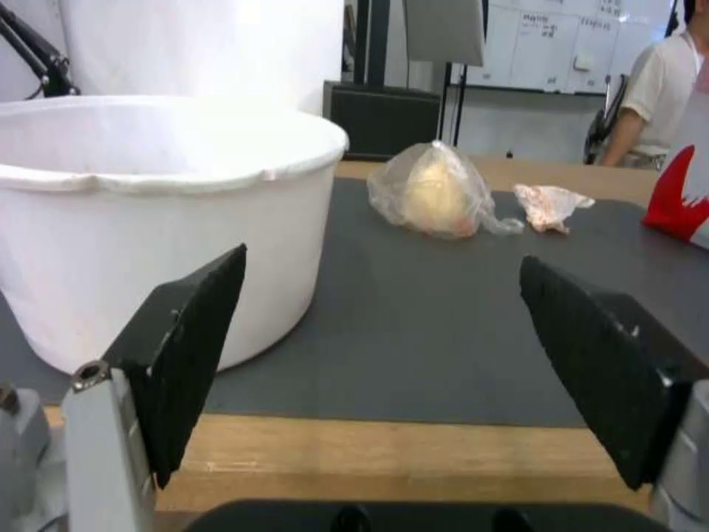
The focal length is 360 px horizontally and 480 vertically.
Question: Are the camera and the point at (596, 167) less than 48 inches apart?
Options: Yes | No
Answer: Yes

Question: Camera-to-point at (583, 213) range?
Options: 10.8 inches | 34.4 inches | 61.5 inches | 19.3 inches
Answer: 19.3 inches

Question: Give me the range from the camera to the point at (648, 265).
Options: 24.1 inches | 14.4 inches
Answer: 14.4 inches

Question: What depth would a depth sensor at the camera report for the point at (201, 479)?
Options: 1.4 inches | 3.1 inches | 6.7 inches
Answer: 6.7 inches

